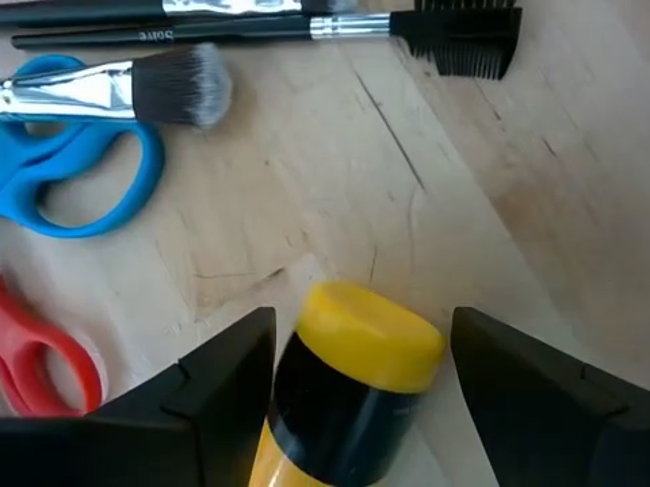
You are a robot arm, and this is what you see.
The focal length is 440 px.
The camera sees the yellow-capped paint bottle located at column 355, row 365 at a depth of 4 inches.
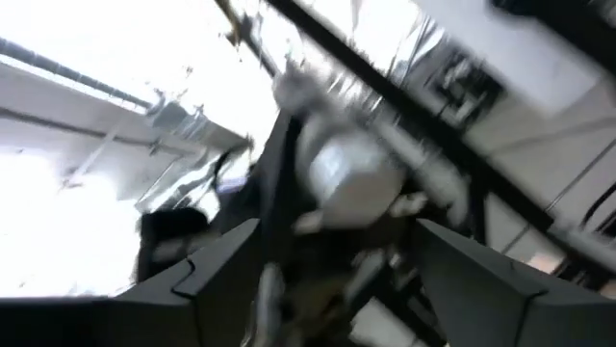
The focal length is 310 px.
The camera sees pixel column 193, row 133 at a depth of 121 inches.
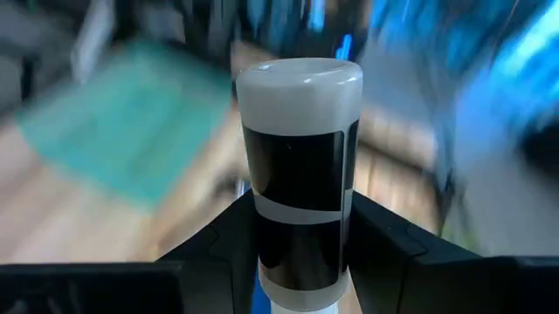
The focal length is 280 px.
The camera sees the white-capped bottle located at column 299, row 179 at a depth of 3 inches.
